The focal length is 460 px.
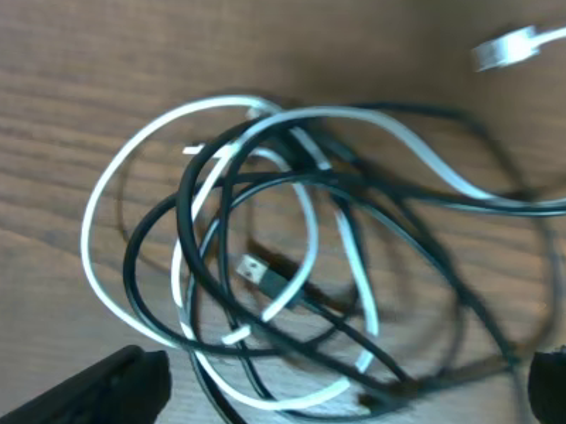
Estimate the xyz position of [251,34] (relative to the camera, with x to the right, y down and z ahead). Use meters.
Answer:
(-0.015, -0.089, 0.235)

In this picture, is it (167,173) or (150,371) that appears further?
(167,173)

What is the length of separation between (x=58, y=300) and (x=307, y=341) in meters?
0.12

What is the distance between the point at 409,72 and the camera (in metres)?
0.23

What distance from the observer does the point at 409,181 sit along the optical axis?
0.22 metres

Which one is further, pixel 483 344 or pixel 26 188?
pixel 26 188

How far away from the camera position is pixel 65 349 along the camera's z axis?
23.8 centimetres

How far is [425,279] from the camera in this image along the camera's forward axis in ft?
0.72

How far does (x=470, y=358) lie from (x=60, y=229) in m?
0.21

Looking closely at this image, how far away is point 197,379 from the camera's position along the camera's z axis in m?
0.23

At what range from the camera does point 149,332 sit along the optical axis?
0.23 meters

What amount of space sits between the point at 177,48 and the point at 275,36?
1.93 inches

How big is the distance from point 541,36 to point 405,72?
7.3 centimetres

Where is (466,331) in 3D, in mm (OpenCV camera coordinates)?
(91, 59, 217)

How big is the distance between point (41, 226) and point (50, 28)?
0.322ft

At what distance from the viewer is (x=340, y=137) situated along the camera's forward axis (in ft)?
0.75

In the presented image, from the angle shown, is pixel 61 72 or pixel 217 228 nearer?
pixel 217 228

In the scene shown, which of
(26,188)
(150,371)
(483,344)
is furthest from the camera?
(26,188)

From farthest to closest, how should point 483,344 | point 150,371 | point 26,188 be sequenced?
point 26,188 > point 483,344 > point 150,371

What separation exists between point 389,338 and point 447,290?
3.7 cm

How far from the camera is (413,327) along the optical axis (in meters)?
0.22

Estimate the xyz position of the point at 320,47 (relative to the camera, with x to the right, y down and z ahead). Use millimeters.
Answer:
(19, -83, 231)

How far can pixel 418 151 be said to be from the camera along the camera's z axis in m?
0.22
